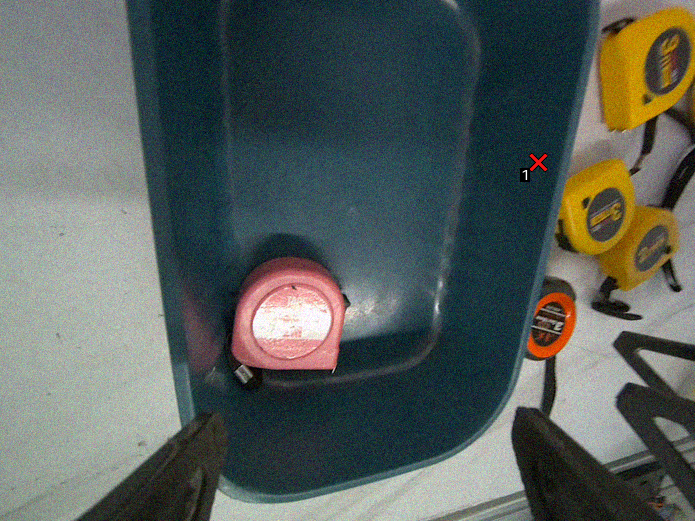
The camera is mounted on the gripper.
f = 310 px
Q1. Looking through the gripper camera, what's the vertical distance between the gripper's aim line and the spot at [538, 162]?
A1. From the hand camera's perspective, the spot at [538, 162] is offset from the gripper centerline by 5.6 centimetres up.

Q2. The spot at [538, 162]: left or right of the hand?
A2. Measured against the claw, the spot at [538, 162] lies right.

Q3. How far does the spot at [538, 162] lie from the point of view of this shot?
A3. From the lens, the spot at [538, 162] is about 14.6 centimetres away.

